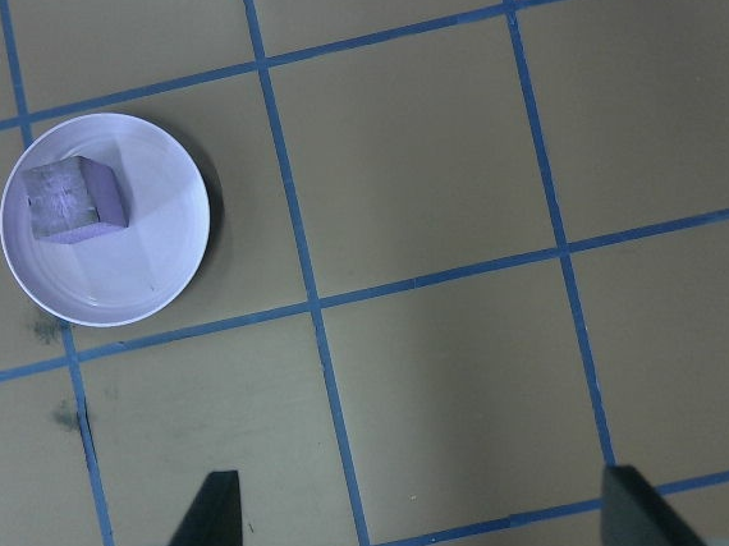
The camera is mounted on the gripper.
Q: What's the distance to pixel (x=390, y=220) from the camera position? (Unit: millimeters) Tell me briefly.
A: In camera coordinates, pixel (x=390, y=220) has a depth of 563 millimeters.
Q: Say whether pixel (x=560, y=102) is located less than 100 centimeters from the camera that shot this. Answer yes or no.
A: yes
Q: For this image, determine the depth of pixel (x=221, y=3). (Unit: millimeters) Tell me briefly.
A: The distance from the camera to pixel (x=221, y=3) is 574 millimeters.
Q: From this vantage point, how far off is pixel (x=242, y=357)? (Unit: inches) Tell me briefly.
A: Pixel (x=242, y=357) has a depth from the camera of 22.4 inches.
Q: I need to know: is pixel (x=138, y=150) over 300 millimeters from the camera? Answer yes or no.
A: yes
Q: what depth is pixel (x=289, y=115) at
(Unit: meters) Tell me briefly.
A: In camera coordinates, pixel (x=289, y=115) has a depth of 0.569 meters.
